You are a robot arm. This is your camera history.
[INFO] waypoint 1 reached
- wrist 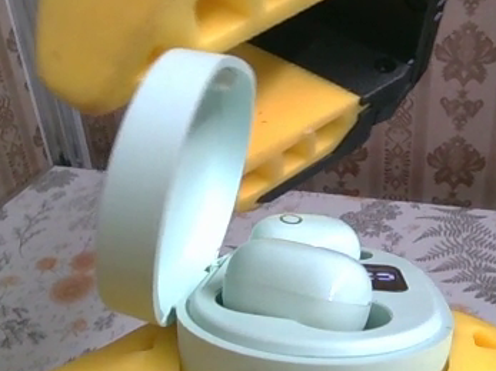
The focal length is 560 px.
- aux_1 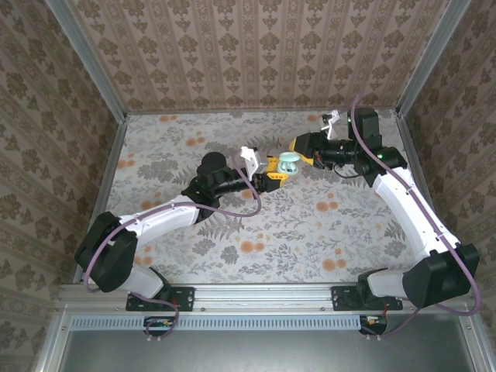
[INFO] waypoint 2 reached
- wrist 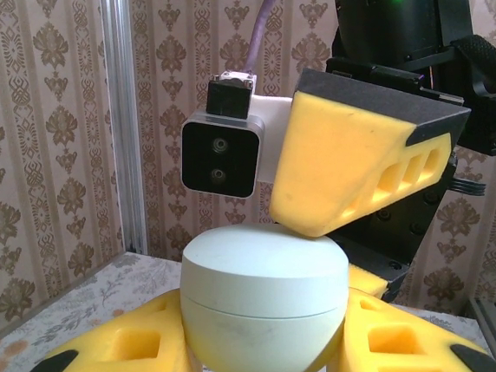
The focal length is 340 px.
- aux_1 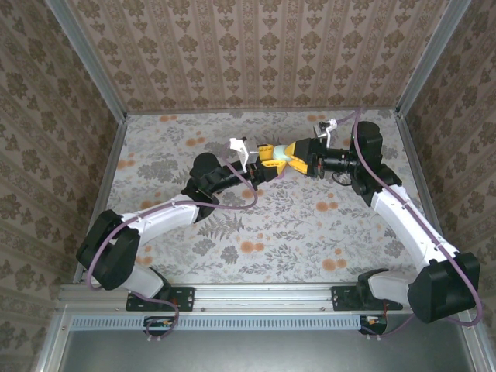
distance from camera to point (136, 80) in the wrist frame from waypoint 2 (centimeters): 72.6
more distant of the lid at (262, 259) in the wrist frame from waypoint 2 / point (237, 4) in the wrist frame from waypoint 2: point (237, 4) in the wrist frame from waypoint 2
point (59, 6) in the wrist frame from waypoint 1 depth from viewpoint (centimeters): 8.9
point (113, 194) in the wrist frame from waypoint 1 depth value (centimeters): 6.4
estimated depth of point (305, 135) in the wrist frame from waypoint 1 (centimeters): 13.6
